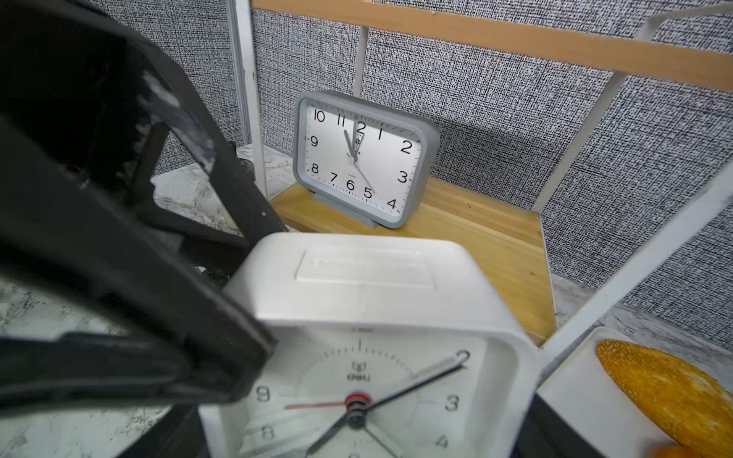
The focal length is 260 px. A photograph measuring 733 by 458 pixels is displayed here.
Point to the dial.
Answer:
(357, 397)

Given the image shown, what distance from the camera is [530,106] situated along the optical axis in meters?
0.45

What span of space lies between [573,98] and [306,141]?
44.8 cm

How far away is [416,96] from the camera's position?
1.793ft

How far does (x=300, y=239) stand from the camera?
0.08 m

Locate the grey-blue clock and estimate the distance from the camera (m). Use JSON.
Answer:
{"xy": [361, 158], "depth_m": 0.263}

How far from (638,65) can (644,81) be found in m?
0.42

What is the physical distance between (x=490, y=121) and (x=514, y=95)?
0.05m

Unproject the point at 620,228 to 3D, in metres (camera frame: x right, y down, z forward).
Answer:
(0.472, 0.011, 0.457)

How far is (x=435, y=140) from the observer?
231mm

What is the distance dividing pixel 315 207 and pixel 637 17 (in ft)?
1.65

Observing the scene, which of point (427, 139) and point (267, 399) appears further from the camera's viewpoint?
point (427, 139)

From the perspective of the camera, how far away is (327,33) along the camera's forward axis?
593 millimetres

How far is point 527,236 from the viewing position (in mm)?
295

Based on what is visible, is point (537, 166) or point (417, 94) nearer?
point (537, 166)

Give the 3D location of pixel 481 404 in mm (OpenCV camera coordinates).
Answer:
(32, 44, 66)

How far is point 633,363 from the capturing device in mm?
332

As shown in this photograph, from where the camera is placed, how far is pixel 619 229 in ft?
1.51

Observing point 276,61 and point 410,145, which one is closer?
point 410,145
